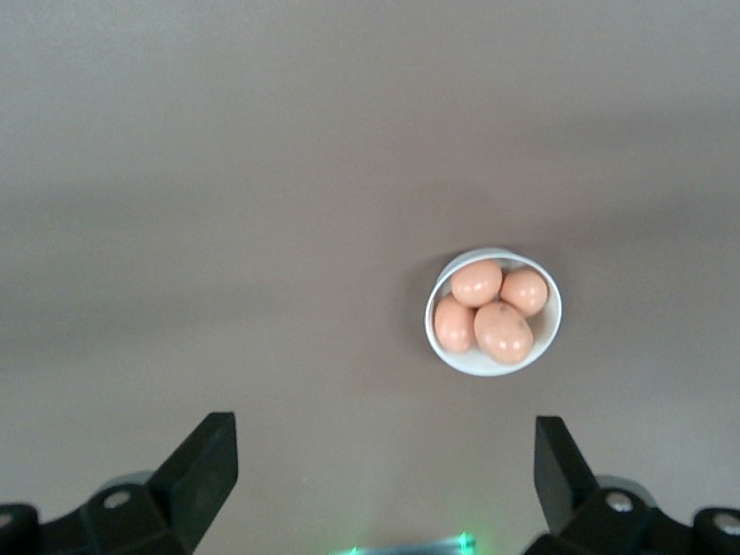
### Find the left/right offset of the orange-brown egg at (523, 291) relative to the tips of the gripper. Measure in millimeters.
right: 98

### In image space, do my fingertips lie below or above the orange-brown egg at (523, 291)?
below

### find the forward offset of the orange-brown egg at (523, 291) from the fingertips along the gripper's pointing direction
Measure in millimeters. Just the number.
266

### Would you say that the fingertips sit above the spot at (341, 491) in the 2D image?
yes

